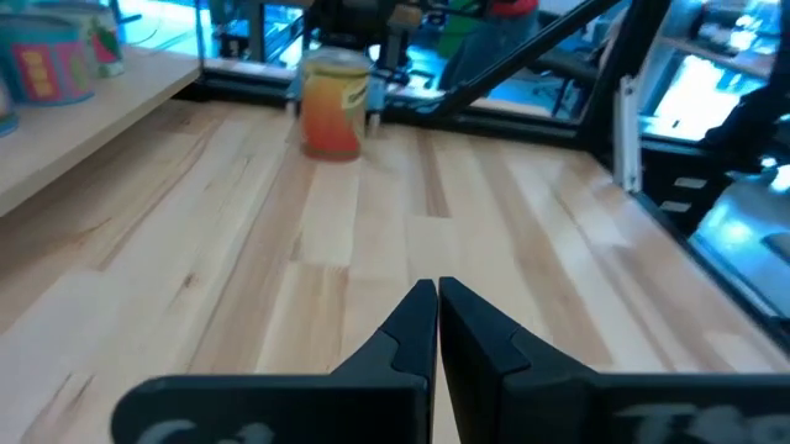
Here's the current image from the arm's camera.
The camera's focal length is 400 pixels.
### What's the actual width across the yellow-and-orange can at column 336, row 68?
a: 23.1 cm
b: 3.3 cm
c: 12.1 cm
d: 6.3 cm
d

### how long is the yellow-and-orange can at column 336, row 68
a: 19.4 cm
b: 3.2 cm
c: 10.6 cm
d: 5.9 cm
c

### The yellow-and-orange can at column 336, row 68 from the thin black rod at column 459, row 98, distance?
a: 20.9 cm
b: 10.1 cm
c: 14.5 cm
a

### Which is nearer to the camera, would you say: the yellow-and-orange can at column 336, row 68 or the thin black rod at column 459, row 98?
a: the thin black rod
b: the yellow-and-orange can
b

